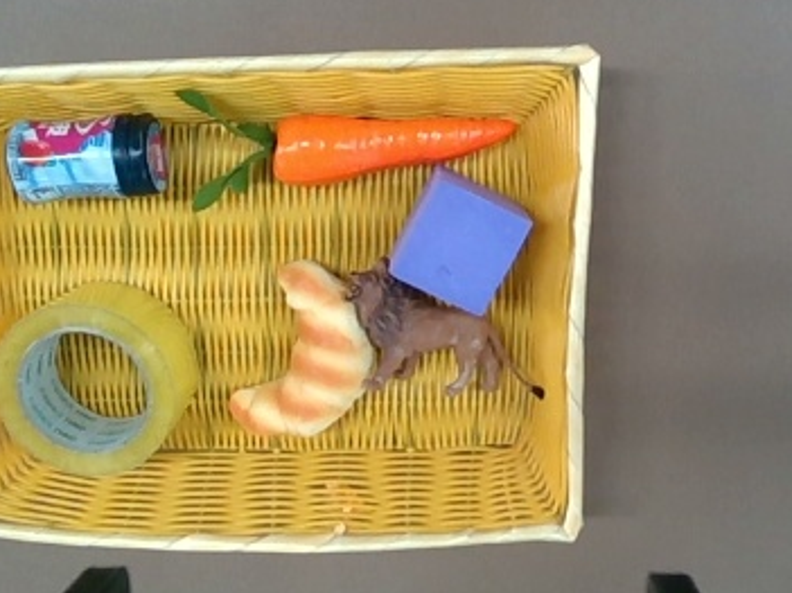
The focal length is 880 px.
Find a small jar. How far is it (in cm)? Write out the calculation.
Position in the image: (95, 158)
Edge pixels: (7, 162), (165, 154)
Size in the image = √((165 − 7)² + (162 − 154)²) = 158 px
Real size ≈ 8.5 cm
Distance = focal length × real size / size in the image = 880 × 8.5 / 158 = 47.3 cm
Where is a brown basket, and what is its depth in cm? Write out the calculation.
Position in the image: (416, 470)
Edge pixels: (238, 60), (253, 547)
Size in the image = √((253 − 238)² + (547 − 60)²) = 487 px
Real size ≈ 29.2 cm
Distance = focal length × real size / size in the image = 880 × 29.2 / 487 = 52.8 cm
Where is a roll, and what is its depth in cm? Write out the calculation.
Position in the image: (84, 443)
Edge pixels: (39, 456), (148, 293)
Size in the image = √((148 − 39)² + (456 − 293)²) = 196 px
Real size ≈ 11.9 cm
Distance = focal length × real size / size in the image = 880 × 11.9 / 196 = 53.4 cm
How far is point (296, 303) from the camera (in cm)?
53.5
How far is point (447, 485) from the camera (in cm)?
56.1
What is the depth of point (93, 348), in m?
0.569
